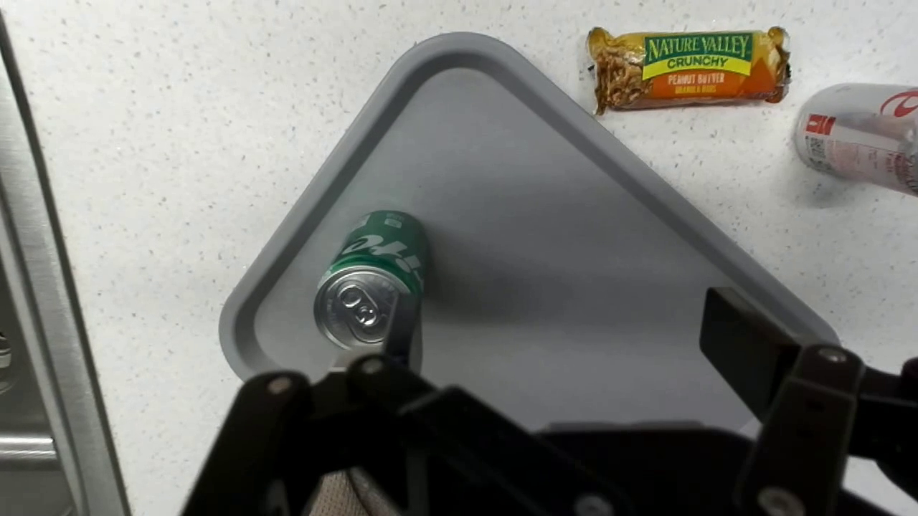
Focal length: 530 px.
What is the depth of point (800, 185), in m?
0.363
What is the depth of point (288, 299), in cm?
37.9
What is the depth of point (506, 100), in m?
0.335
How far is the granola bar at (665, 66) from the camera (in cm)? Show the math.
True size ≈ 11.8 cm
Endpoints: (596, 71), (788, 58)
Apparent size = √((788 − 596)² + (71 − 58)²) = 192 px
Distance = focal length × true size / apparent size = 530 × 11.8 / 192 = 32.6 cm
